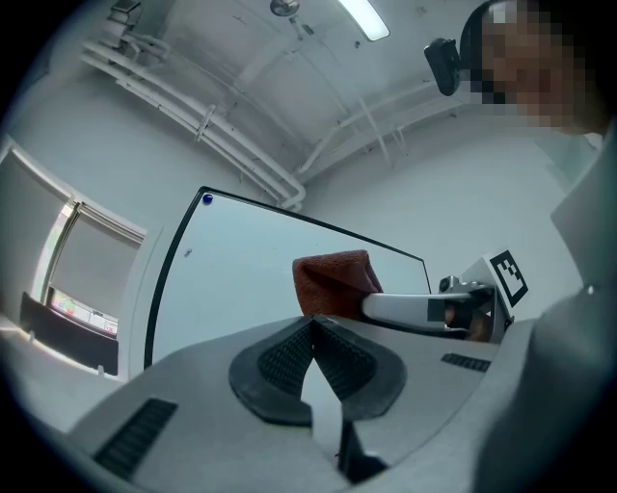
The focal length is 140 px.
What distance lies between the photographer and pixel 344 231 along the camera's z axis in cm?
57.8

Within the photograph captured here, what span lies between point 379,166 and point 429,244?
122.6cm

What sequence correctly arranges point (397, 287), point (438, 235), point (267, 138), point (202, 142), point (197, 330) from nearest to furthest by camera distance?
point (197, 330)
point (397, 287)
point (438, 235)
point (202, 142)
point (267, 138)

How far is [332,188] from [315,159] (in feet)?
1.653

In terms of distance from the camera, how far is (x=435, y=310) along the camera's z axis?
0.095 meters

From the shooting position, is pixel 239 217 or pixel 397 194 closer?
pixel 239 217

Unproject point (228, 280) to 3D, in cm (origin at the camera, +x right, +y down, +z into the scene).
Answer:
(-19.7, 8.8, 32.6)

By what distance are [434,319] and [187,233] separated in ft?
1.601

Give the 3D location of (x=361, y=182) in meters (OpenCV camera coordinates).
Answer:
(0.679, -0.826, 1.776)

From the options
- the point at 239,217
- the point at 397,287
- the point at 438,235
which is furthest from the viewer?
the point at 438,235

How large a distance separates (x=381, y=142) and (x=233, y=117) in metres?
1.934

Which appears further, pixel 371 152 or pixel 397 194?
pixel 371 152

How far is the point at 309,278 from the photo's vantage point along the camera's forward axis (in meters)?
0.136

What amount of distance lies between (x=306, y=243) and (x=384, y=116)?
2.115m

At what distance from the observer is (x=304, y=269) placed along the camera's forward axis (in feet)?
0.452

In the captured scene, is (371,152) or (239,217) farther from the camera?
(371,152)

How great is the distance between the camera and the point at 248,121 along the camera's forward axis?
5.250 ft

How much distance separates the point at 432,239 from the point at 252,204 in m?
1.338

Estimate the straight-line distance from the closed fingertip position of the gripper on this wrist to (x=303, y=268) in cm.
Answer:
4.4

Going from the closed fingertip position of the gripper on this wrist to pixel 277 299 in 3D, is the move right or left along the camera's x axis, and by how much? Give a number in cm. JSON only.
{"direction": "left", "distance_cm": 9.2}

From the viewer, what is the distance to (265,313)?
334 millimetres

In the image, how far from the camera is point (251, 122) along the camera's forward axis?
161.9 centimetres

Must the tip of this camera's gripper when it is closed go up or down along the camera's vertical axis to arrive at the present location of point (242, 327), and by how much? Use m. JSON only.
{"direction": "down", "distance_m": 0.142}

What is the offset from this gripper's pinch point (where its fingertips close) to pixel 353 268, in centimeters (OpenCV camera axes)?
(3.1, -3.3, 1.5)

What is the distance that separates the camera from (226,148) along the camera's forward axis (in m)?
1.222

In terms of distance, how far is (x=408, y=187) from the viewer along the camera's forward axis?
4.284 feet

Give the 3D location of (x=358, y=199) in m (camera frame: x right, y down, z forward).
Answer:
(0.599, -0.558, 1.701)
